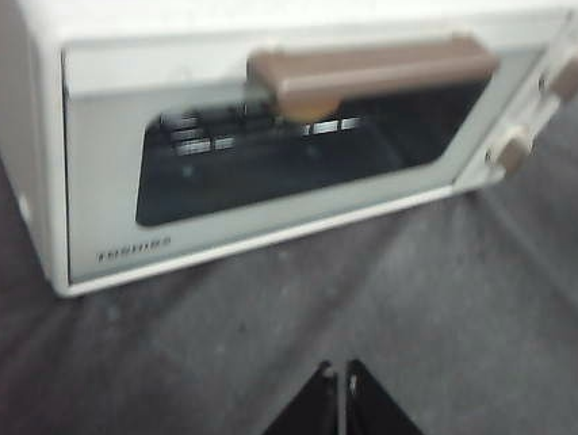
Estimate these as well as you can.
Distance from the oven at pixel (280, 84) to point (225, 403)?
The distance is about 19.6 centimetres.

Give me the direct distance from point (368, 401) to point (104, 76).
Roughly 19.1 centimetres.

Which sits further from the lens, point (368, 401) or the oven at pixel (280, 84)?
Looks like the oven at pixel (280, 84).

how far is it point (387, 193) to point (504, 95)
About 11.0 centimetres apart.

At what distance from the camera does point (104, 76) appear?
Roughly 24.8 centimetres.

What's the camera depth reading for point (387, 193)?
About 46.6 centimetres from the camera.

